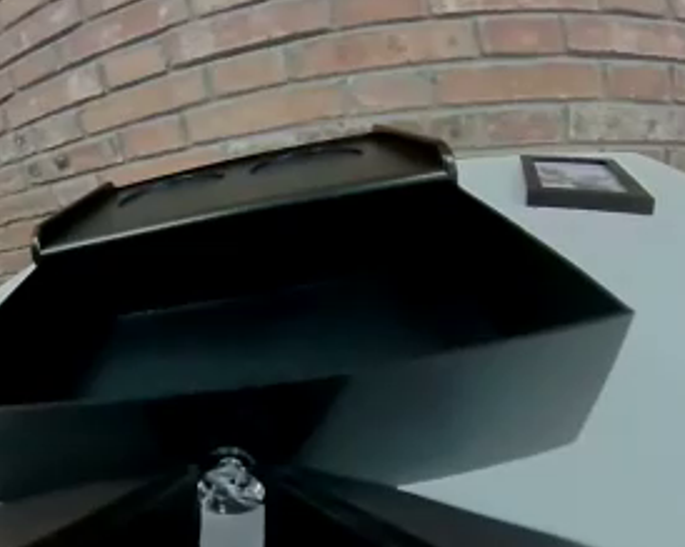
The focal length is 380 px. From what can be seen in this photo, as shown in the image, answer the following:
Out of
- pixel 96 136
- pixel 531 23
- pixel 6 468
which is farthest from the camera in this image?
pixel 96 136

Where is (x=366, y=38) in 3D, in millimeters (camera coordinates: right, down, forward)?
(42, -301, 454)

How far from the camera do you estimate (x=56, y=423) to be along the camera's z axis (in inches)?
3.64

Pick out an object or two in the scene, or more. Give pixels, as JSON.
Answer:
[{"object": "small shiny knob", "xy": [233, 478]}]

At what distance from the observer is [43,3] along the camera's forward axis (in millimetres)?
405

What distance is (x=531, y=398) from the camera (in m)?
0.127

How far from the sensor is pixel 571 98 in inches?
18.65

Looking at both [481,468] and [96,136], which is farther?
[96,136]

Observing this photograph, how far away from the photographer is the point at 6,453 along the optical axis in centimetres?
9.2

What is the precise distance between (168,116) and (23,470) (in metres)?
0.531

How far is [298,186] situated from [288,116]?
345 millimetres

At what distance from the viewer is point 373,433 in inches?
4.61

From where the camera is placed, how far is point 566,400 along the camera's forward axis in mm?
132

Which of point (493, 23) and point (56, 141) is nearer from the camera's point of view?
point (493, 23)

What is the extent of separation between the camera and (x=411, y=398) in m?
0.114

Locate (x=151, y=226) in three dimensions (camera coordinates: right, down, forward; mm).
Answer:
(-101, -27, 183)

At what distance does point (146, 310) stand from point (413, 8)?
18.73 inches

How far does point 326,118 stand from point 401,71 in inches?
4.58
